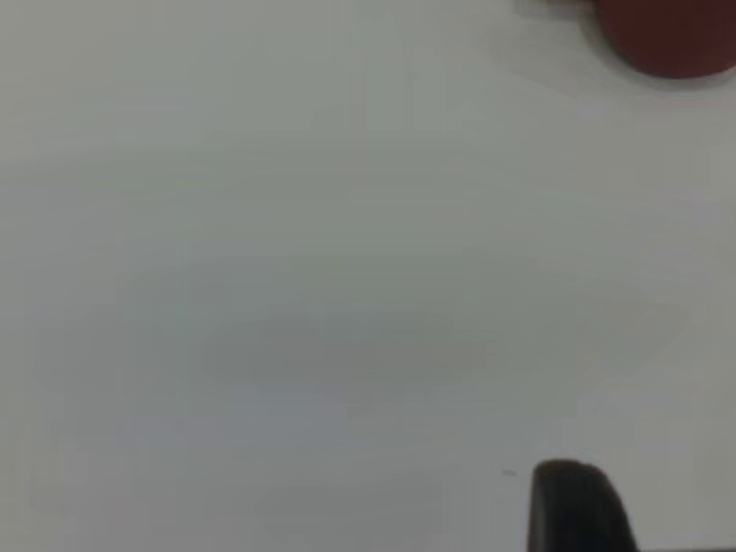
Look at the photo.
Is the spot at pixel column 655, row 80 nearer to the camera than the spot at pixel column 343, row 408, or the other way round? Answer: The spot at pixel column 343, row 408.
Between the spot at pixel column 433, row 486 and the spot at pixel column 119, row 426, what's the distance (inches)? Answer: ~5.6 in.
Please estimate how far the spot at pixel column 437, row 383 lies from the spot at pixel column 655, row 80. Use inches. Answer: ~8.0 in.
